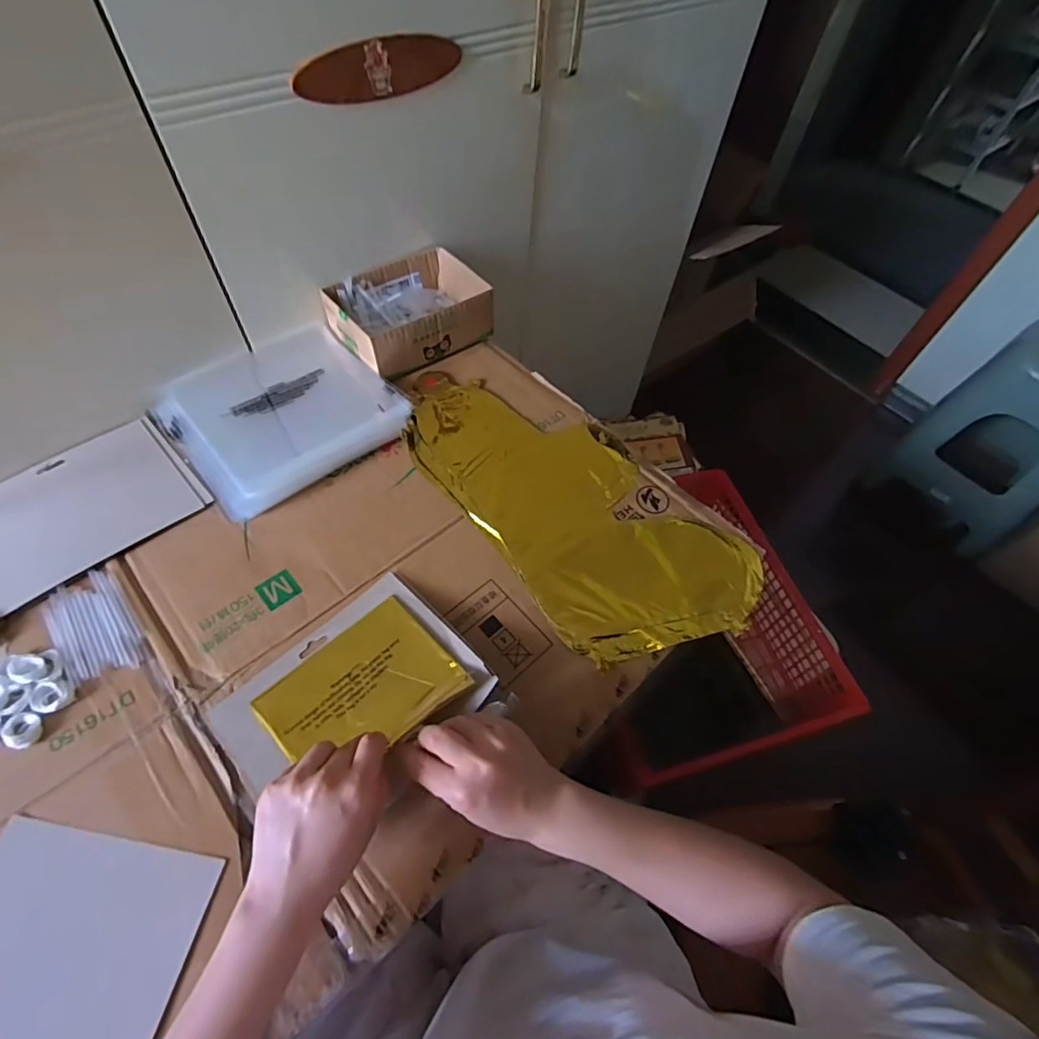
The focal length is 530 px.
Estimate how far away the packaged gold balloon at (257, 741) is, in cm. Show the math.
Endpoints: (242, 785), (452, 628)
Physical size: about 21.9 cm
Size in the image = sqrt((452 - 242)^2 + (785 - 628)^2) = 262 px
Depth = focal length * physical size / size in the image = 530 * 21.9 / 262 = 44.3 cm
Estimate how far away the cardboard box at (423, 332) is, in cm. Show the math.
Endpoints: (340, 342), (489, 283)
Physical size: about 21.0 cm
Size in the image = sqrt((489 - 340)^2 + (342 - 283)^2) = 160 px
Depth = focal length * physical size / size in the image = 530 * 21.0 / 160 = 69.6 cm
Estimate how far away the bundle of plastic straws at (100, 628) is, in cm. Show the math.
Endpoints: (89, 573), (137, 667)
Physical size: about 9.3 cm
Size in the image = sqrt((137 - 89)^2 + (667 - 573)^2) = 106 px
Depth = focal length * physical size / size in the image = 530 * 9.3 / 106 = 46.5 cm
